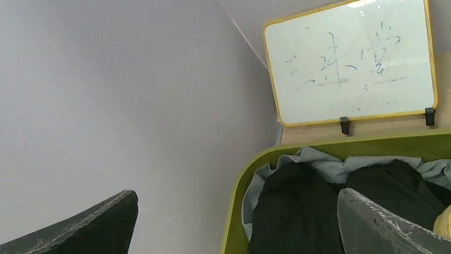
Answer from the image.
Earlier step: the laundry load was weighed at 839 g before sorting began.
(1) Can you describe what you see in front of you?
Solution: Past the tips of my gripper there is an olive-green container holding dark and grey fabric, with a marked, yellow-framed whiteboard behind it and a plain grey surface to the left.
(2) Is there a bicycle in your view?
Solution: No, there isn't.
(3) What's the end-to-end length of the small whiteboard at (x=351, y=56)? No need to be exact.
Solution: Roughly 299 mm at its longest.
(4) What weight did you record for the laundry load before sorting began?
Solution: 839 g
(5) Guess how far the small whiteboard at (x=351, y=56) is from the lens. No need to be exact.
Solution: Depth: 605 mm.
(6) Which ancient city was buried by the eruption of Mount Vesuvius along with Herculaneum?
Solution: Pompeii was buried along with Herculaneum in AD 79.
